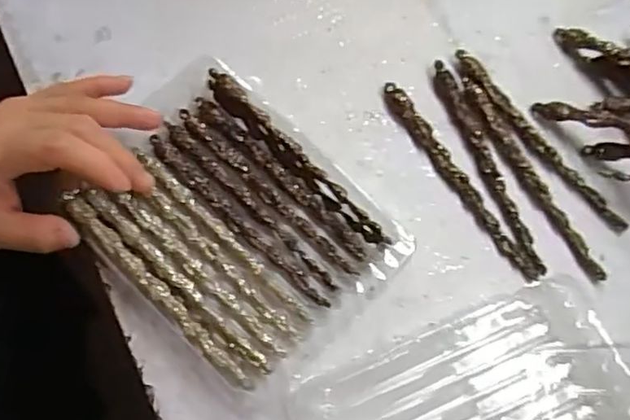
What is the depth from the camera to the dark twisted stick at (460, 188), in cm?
39.2
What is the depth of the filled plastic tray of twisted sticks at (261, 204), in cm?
37.5
